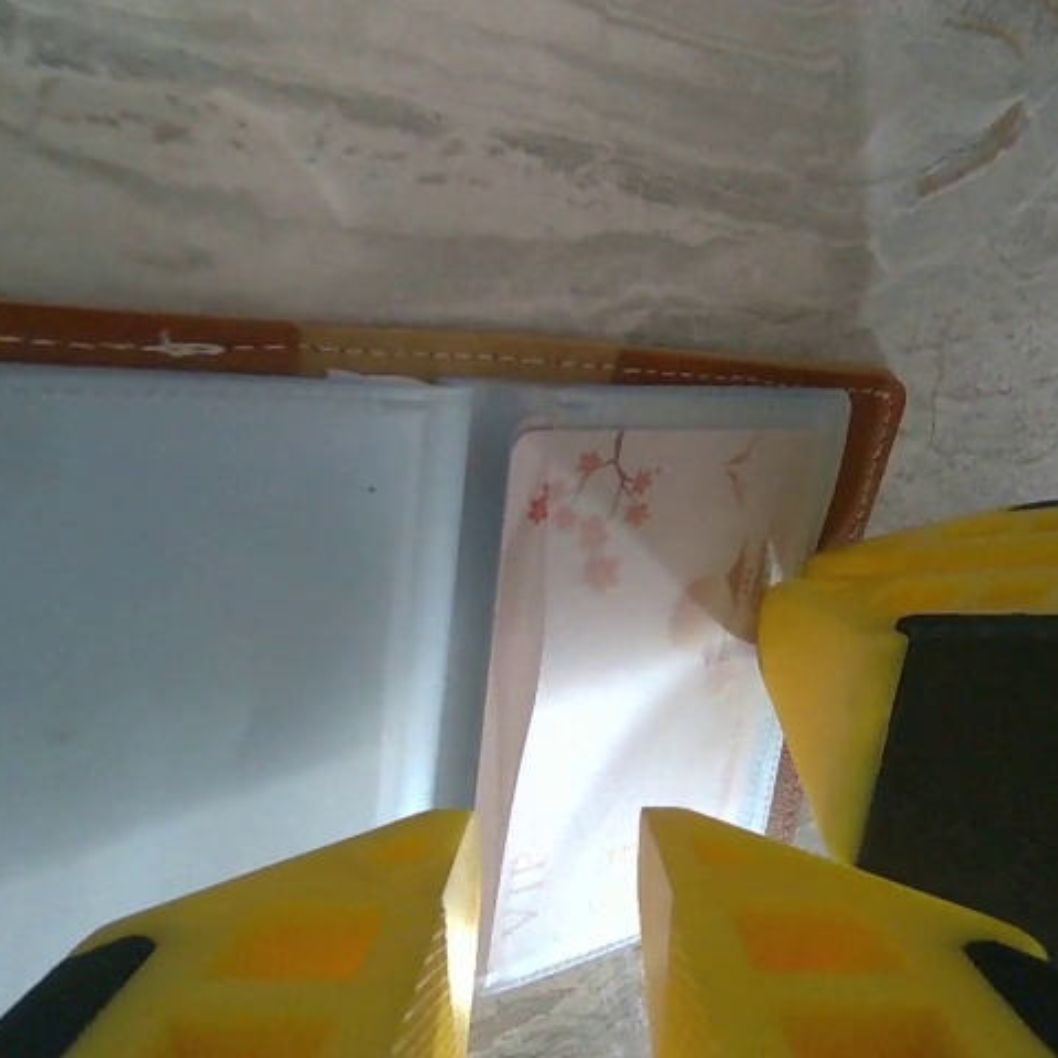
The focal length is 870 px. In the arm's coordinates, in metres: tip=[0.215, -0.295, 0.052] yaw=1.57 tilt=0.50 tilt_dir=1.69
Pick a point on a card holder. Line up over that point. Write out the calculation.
Card holder: at (139, 662)
Where the gripper would land: (443, 701)
Offset right in the image ≈ -0.036 m
Offset up in the image ≈ 0.017 m
Image right, in the arm's axes = (cos(yaw), sin(yaw)) = (cos(1.57), sin(1.57)) = (0.001, 1.000)
Image up, in the arm's axes = (-sin(yaw), cos(yaw)) = (-1.000, 0.001)
Move = offset right × image right + offset up × image up = -0.036 × (0.001, 1.000) + 0.017 × (-1.000, 0.001) = (-0.017, -0.036) m
Goal = tip + move = (0.215, -0.295) + (-0.017, -0.036) = (0.198, -0.331) m
Length of the move = √((-0.017)² + (-0.036)²) = 0.040 m
Lined up already (within 0.02 m)? 0.040 ≥ 0.02, so no
